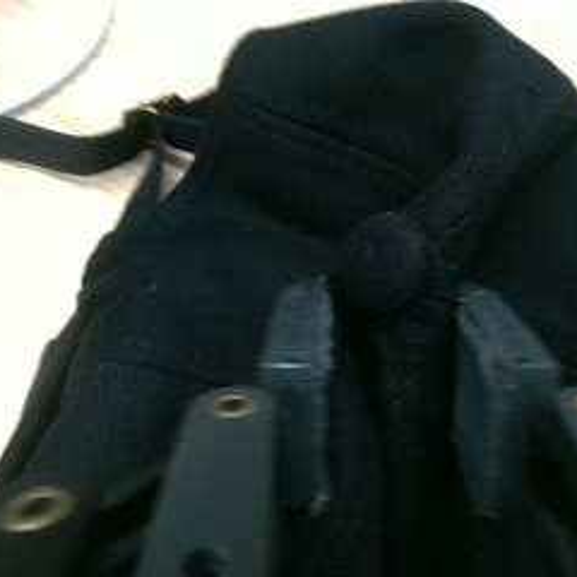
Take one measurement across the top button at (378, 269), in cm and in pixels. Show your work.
Physical size ≈ 1.7 cm
Edges: (353, 295), (420, 228)
Size in the image = √((420 − 353)² + (295 − 228)²) = 95 px
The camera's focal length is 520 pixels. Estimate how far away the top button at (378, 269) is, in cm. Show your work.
Distance from the camera = focal length × physical size ÷ size in the image = 520 × 1.7 ÷ 95 = 9.3 cm
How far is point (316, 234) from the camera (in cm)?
14.3
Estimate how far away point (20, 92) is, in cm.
21.2
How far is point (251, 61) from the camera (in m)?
0.133
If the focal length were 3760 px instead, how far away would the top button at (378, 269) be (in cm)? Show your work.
Distance from the camera = focal length × physical size ÷ size in the image = 3760 × 1.7 ÷ 95 = 67.3 cm
